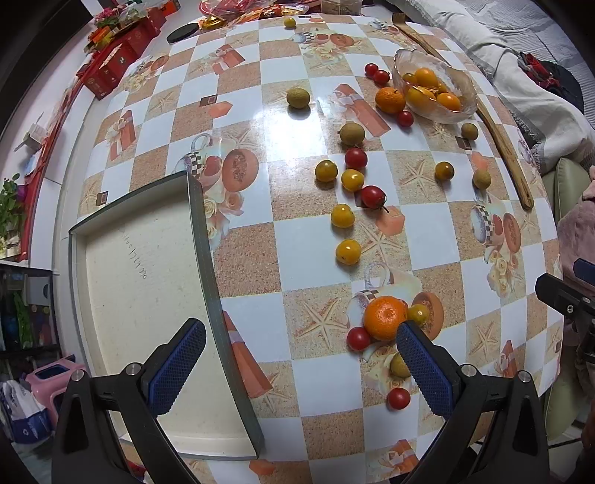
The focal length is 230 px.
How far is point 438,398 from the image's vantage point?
5.9cm

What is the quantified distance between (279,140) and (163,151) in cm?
15.3

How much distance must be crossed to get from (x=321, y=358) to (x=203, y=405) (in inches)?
5.46

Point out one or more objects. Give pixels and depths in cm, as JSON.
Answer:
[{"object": "tray", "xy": [148, 298], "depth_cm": 20.4}]

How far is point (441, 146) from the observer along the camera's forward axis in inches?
8.62

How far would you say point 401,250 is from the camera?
206 mm

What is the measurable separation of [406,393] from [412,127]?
0.293m

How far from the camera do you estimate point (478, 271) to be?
19.8 cm

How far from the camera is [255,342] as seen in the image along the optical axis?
0.658ft

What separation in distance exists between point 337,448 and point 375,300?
17.2 centimetres

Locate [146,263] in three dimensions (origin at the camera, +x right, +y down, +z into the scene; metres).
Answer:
(-0.167, 0.011, 0.209)

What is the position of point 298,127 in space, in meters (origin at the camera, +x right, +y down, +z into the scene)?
(-0.002, -0.140, 0.228)

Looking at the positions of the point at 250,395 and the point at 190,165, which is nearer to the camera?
the point at 250,395

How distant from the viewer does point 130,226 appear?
216mm

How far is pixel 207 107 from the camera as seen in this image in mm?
240

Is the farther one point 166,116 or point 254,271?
point 166,116

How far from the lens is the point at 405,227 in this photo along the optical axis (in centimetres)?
20.8

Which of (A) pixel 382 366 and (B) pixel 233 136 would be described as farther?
(B) pixel 233 136
